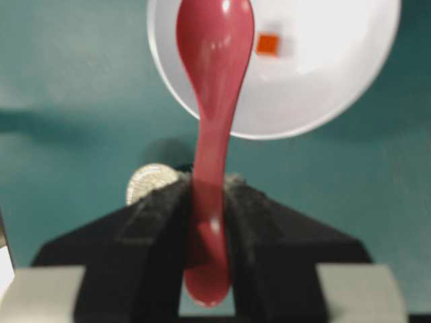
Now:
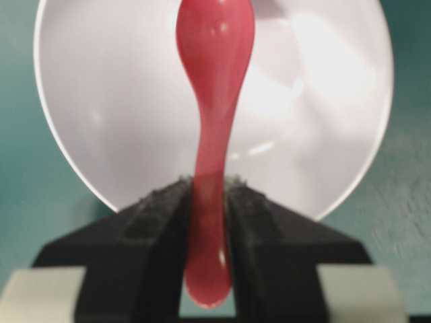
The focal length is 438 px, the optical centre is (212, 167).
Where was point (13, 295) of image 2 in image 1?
on the gripper
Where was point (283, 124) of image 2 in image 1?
[325, 67]
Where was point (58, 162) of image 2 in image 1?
[141, 119]
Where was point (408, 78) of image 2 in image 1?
[426, 43]
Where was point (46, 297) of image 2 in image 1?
on the gripper
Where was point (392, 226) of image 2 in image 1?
[416, 179]
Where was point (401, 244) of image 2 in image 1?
[424, 198]
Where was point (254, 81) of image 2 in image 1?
[305, 40]
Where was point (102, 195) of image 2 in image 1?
[181, 99]
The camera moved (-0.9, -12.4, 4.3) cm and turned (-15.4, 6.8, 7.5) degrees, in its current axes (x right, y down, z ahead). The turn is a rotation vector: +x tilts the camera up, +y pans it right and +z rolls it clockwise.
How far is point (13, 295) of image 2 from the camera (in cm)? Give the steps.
In image 1: it moves with the camera, so can't triangulate
Estimated depth ≈ 7.1 cm
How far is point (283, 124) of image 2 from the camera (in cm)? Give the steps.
In image 1: (325, 67)
Lens distortion: small
Without the rotation = (325, 67) rotated by (15.4, -6.8, -7.5) degrees = (257, -77)
Parallax in y = -77 − 124 = -201 px
Pixels from centre = -77 − 167 = -244 px
Depth = (focal length × move down − pixels from centre × move ahead) / parallax = (438 × (-12.4) − (-244) × 4.3) / (-201) = (-5431.2 − (-1049.2)) / (-201) = -4382 / (-201) = 21.8 cm
